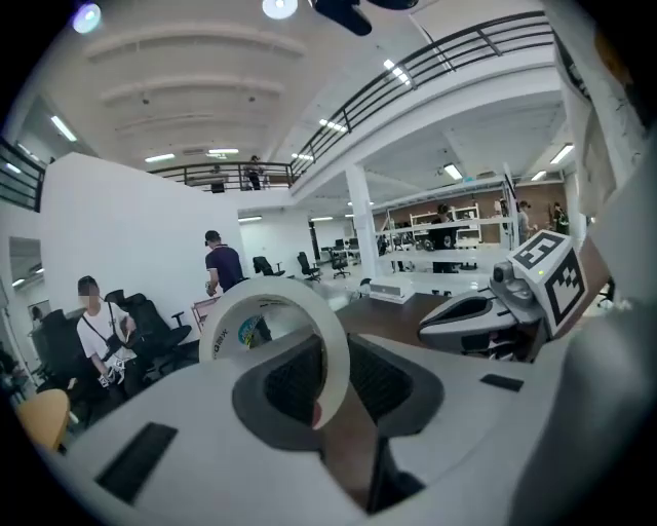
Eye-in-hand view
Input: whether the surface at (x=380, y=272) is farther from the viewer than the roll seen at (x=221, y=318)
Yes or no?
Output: yes
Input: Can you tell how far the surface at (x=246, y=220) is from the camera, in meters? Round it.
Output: 4.75 meters
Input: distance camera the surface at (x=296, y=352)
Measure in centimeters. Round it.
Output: 8 centimeters
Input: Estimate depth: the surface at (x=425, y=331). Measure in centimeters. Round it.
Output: 15 centimeters
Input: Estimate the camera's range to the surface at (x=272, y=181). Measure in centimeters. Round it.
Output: 463 centimeters
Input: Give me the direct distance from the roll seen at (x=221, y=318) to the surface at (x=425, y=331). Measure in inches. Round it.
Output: 8 inches
